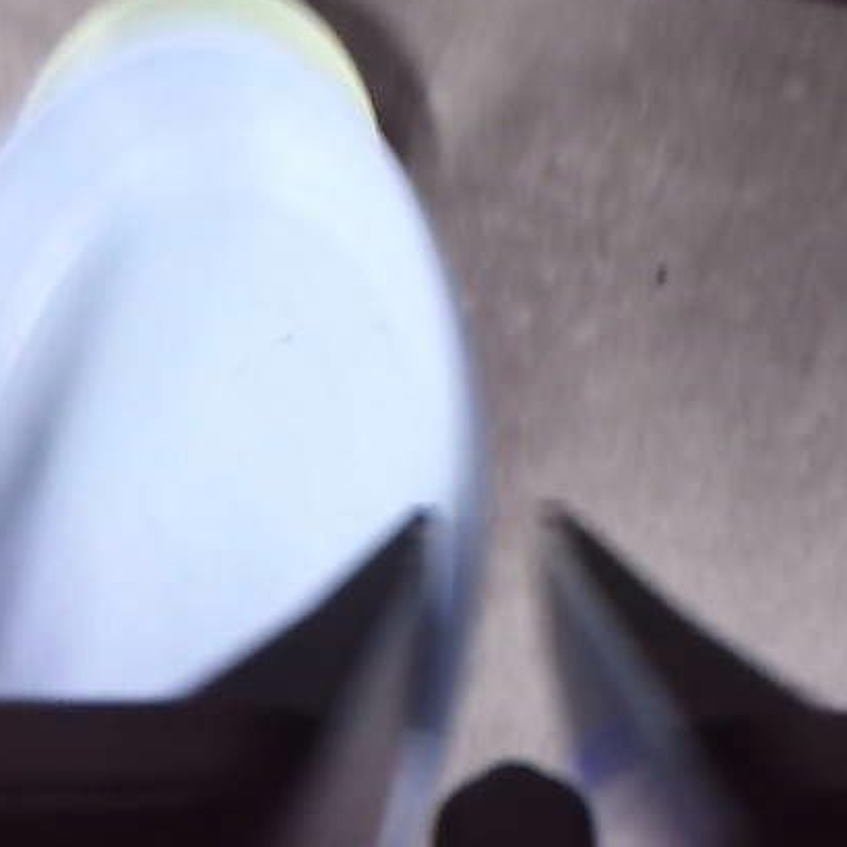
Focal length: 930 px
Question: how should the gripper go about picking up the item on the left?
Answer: Move left so the fingers straddle an edge, then close gently.

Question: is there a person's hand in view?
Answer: No, there's no hand visible.

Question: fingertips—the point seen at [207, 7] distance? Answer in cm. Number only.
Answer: 31.9

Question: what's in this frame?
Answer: A blurry close-up of a smooth, pale bluish-white rounded object with a yellow-green edge at the far end, on a grayish-brown surface, with two dark gripper fingers in the foreground.

